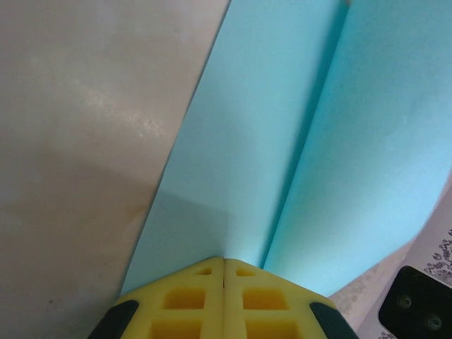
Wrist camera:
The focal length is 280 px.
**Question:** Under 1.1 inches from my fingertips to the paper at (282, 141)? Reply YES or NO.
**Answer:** NO.

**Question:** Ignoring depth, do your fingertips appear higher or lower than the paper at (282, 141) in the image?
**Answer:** Lower.

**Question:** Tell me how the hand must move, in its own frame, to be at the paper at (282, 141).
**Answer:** 0.7 inches right, 1.7 inches up, 0.5 inches forward.

